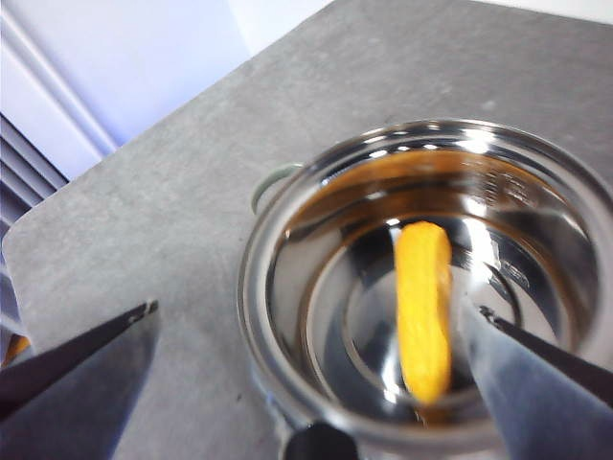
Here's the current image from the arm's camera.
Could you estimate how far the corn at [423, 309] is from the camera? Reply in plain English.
It's about 11.7 in away.

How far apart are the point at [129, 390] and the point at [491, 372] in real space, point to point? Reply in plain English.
They're about 3.7 in apart.

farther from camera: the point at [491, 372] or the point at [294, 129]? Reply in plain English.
I'd go with the point at [294, 129].

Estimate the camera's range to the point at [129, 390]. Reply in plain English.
4.3 in, roughly.

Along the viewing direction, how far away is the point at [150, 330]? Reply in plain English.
Looks like 4.7 in.

